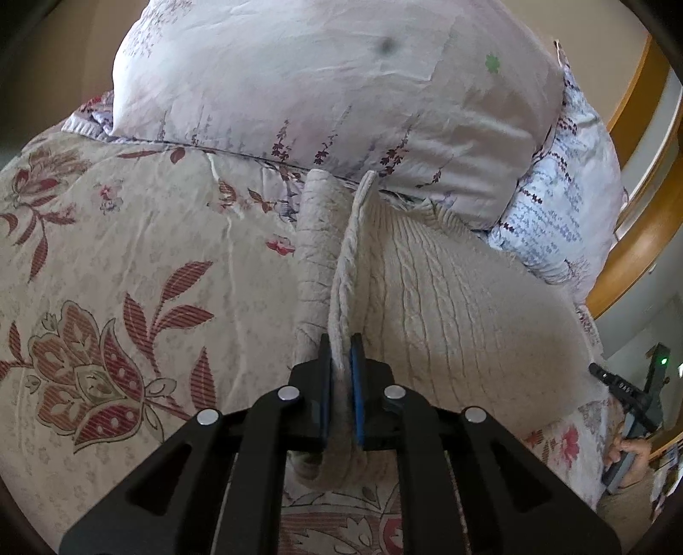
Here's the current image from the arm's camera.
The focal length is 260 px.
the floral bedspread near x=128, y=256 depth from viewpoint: 117 millimeters.
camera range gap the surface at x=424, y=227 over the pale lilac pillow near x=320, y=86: 97 millimeters.
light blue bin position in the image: Not in view.
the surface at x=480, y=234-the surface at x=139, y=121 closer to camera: The surface at x=139, y=121.
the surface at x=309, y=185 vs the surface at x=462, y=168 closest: The surface at x=309, y=185.
